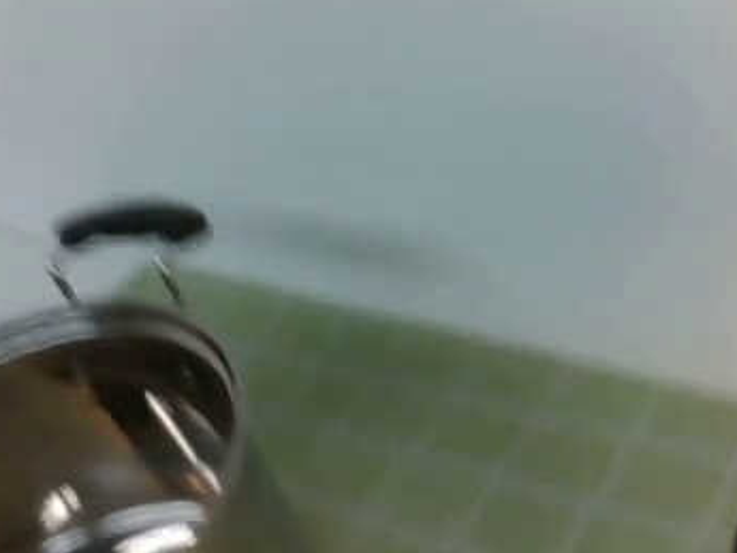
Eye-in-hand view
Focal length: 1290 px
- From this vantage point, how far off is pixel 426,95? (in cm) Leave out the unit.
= 53.9
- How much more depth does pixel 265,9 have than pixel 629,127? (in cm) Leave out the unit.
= 7.4
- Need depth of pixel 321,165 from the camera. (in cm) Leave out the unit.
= 62.1
